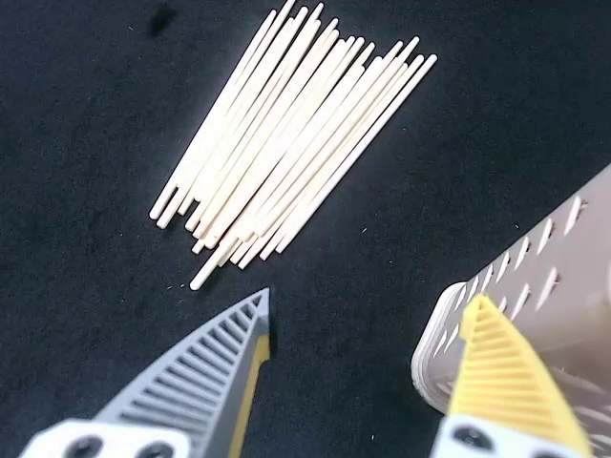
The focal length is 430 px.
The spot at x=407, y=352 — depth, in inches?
9.7 in.
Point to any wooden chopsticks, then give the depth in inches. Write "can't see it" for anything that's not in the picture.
x=287, y=143, 11.3 in
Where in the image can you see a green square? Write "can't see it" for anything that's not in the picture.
can't see it
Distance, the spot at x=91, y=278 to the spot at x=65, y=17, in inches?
7.8 in.
